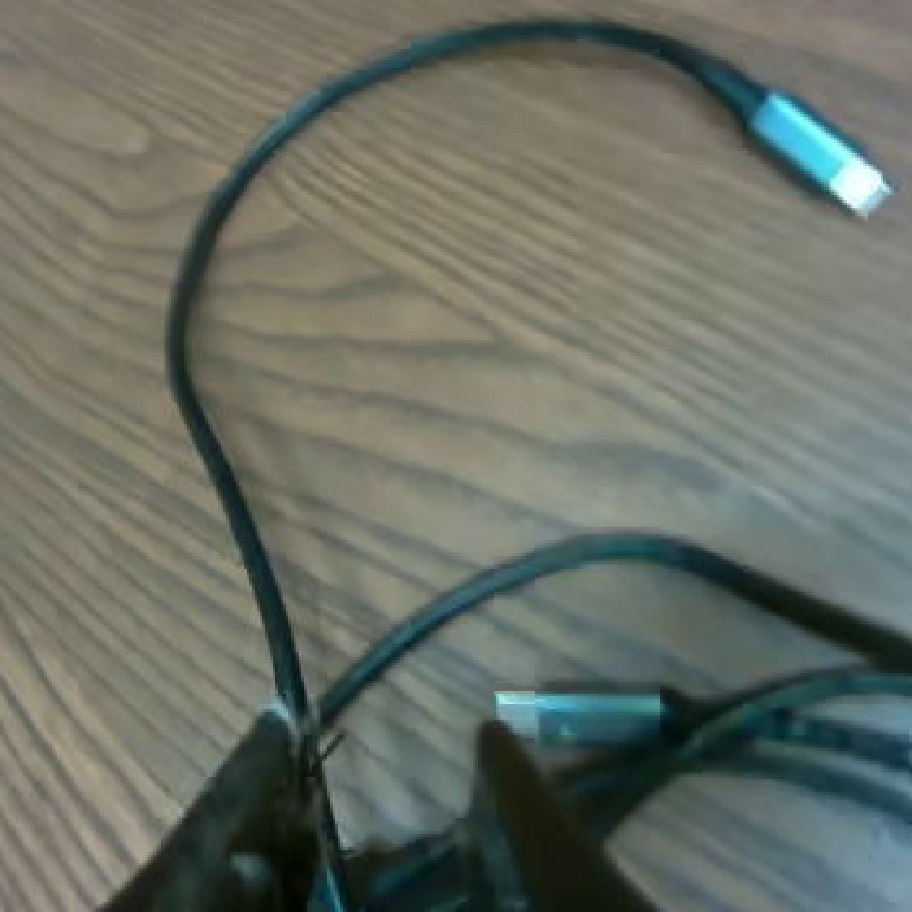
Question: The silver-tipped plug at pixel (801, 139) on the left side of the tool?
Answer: no

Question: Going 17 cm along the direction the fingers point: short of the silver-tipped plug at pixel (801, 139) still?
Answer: no

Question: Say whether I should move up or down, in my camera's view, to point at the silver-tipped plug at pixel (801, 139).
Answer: Up, as the camera sees it.

